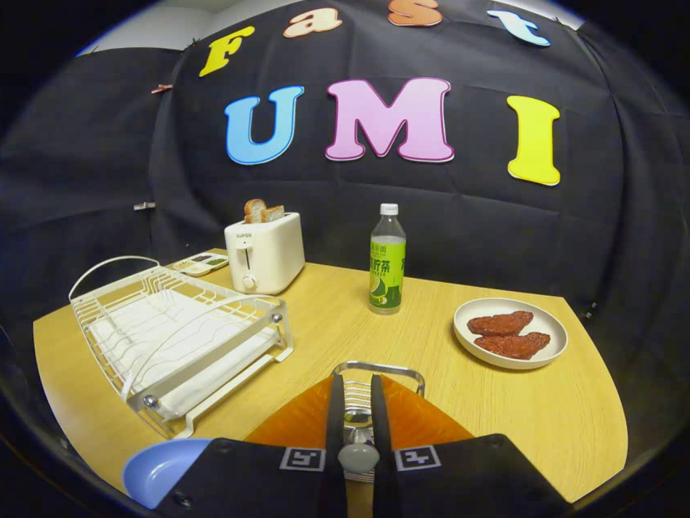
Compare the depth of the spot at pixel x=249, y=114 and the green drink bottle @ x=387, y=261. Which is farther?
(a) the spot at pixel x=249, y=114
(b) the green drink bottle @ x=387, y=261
a
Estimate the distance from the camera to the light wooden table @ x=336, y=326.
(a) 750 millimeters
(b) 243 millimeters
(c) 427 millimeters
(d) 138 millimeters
c
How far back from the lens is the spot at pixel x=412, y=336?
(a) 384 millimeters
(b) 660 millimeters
a
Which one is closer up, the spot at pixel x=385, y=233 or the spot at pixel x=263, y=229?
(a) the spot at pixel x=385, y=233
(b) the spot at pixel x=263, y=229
a
